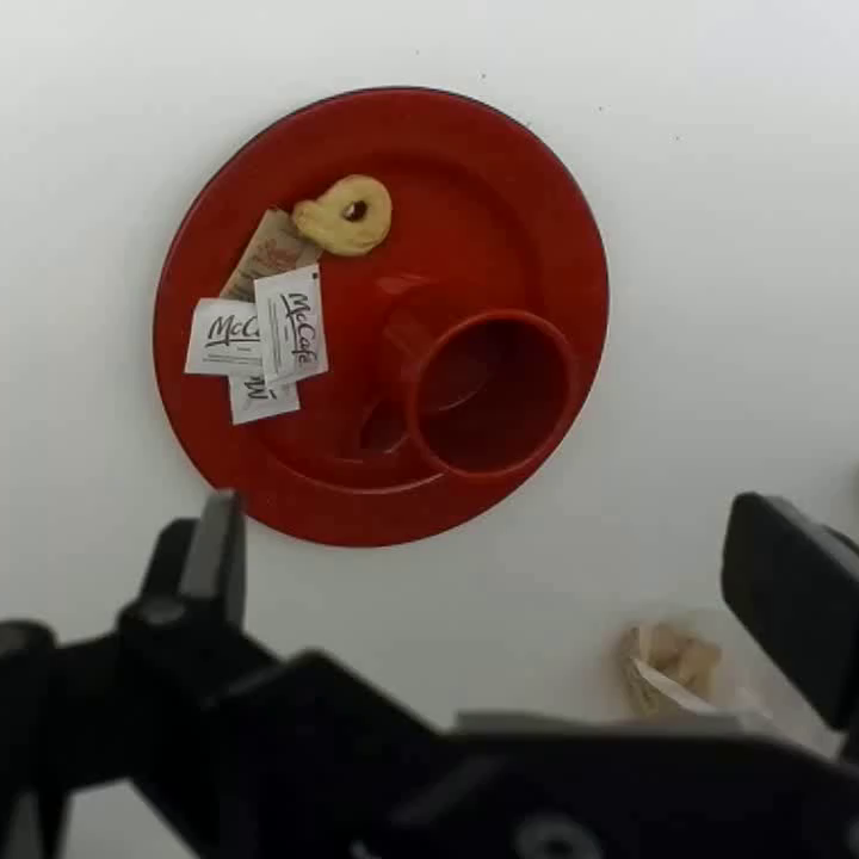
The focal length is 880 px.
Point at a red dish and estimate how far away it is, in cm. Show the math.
Location: (492, 230)
Edges: (213, 484), (548, 149)
Size in the image = √((548 − 213)² + (484 − 149)²) = 474 px
Actual size ≈ 25.5 cm
Distance from the camera = focal length × actual size ÷ size in the image = 880 × 25.5 ÷ 474 = 47.3 cm
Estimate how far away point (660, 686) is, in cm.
58.8
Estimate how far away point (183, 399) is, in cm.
47.2
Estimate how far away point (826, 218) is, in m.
0.532
